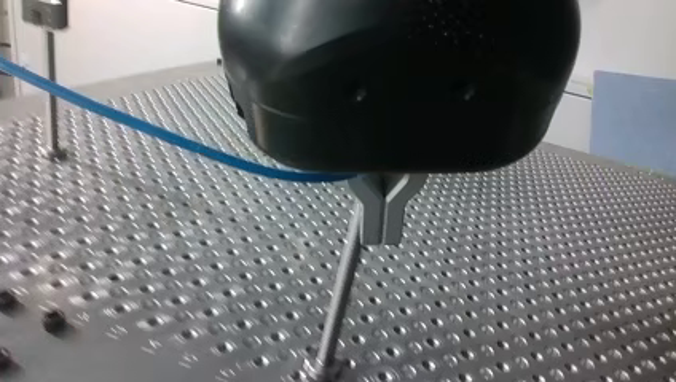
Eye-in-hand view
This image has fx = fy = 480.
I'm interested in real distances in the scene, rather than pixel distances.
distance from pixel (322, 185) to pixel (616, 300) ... 10.1 in.
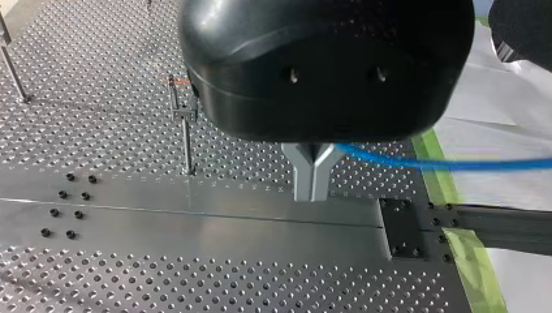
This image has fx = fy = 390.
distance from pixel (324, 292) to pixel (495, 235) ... 11.4 in.
